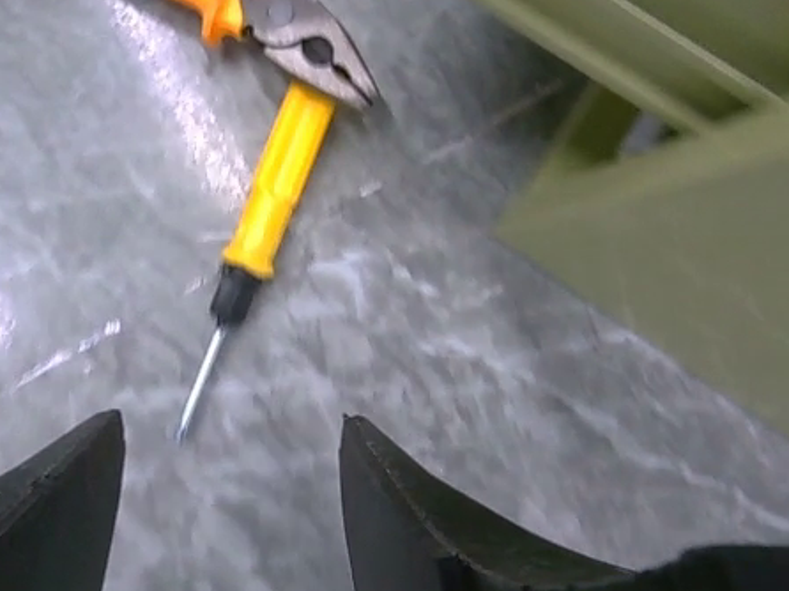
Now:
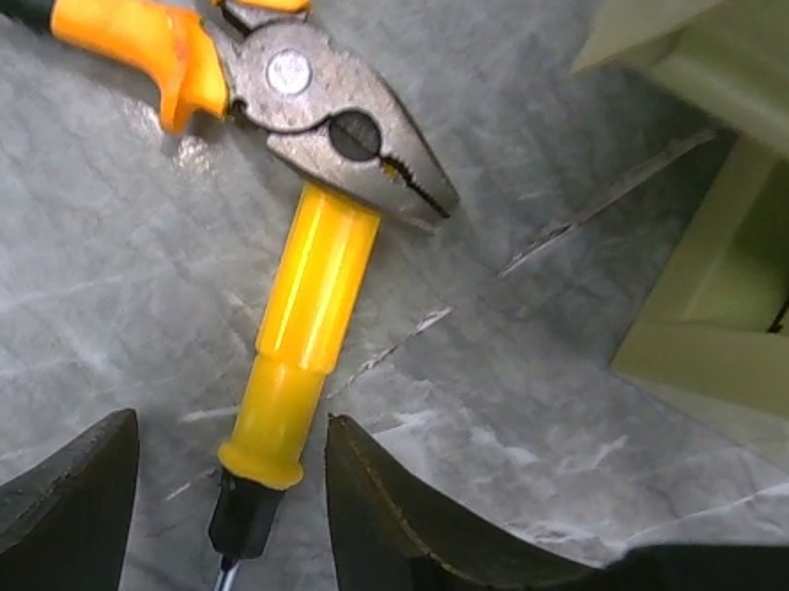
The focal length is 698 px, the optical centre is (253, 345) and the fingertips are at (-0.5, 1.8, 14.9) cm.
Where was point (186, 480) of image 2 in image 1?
[199, 278]
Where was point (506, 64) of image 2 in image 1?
[426, 28]
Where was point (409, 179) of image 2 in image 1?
[349, 79]
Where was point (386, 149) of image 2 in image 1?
[336, 60]
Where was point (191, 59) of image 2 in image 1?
out of view
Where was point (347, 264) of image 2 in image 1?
[310, 131]
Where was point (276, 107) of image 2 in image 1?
[271, 31]
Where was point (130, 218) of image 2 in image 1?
[178, 106]
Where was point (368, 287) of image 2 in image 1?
[327, 160]
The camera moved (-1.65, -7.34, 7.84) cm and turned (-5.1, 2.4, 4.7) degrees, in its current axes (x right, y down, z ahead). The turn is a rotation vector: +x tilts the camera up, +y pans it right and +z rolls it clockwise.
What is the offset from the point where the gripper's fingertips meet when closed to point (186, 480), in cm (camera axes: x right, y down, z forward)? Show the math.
Same point in image 1: (199, 278)
Lens distortion: small
With the camera's turn undone = (199, 278) rotated by (5.1, -2.4, -4.7) degrees = (161, 220)
Shift in y = 220 − 480 = -260 px
Pixels from centre = 220 − 345 = -125 px
Depth = (focal length × move down − pixels from centre × move ahead) ÷ shift = (698 × (-7.34) − (-125) × 7.84) ÷ (-260) = (-5123.32 − (-980)) ÷ (-260) = -4143.32 ÷ (-260) = 15.9 cm
Right of the camera = (x − centre x) × depth ÷ focal length = (186 − 253) × 15.9 ÷ 698 = -1.5 cm
Down from the camera = (y − centre y) × depth ÷ focal length = (480 − 345) × 15.9 ÷ 698 = 3.1 cm
From the fingertips = (right, down, depth) − fingertips = (-1.5, 3.1, 15.9) − (-0.5, 1.8, 14.9) = (-1.0, 1.3, 1.0) cm
If I closed now, would that point be between the fingertips? maybe
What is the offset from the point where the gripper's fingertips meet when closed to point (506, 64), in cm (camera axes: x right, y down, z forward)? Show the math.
Same point in image 1: (426, 28)
Lens distortion: small
With the camera's turn undone = (426, 28) rotated by (5.1, -2.4, -4.7) degrees = (373, -60)
Shift in x = 373 − 506 = -133 px
Pixels from centre = 373 − 253 = 120 px
Depth = (focal length × move right − pixels from centre × move ahead) ÷ shift = (698 × (-1.65) − 120 × 7.84) ÷ (-133) = (-1151.7 − 940.8) ÷ (-133) = -2092.5 ÷ (-133) = 15.7 cm
Right of the camera = (x − centre x) × depth ÷ focal length = (506 − 253) × 15.7 ÷ 698 = 5.7 cm
Down from the camera = (y − centre y) × depth ÷ focal length = (64 − 345) × 15.7 ÷ 698 = -6.3 cm
From the fingertips = (right, down, depth) − fingertips = (5.7, -6.3, 15.7) − (-0.5, 1.8, 14.9) = (6.2, -8.1, 0.8) cm
If I closed now, would that point be between the fingertips? no
